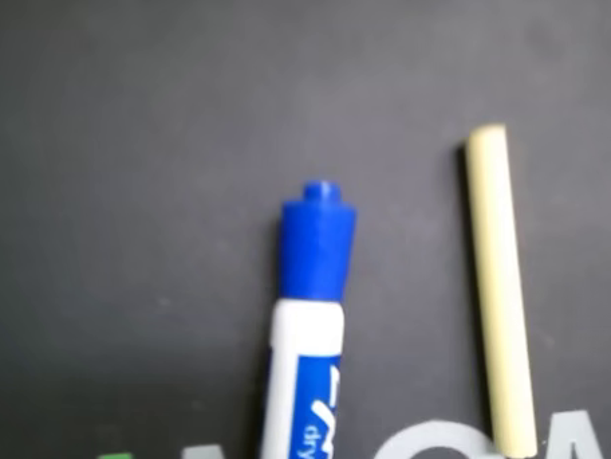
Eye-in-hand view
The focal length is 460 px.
Query: I'd like the distance from the camera to the marker at x=303, y=414. (Unit: m)
Result: 0.098 metres
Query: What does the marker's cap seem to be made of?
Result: Plastic
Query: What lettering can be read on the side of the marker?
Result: The letters "dry"
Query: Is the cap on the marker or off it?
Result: The cap is on the marker.
